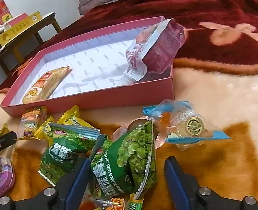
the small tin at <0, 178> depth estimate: 13.7 centimetres.
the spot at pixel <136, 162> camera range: 10.0 centimetres.
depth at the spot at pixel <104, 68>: 23.5 centimetres.
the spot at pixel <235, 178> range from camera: 9.5 centimetres.
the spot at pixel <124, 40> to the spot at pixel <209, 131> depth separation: 17.5 centimetres.
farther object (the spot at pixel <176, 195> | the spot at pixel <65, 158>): The spot at pixel <65, 158>.
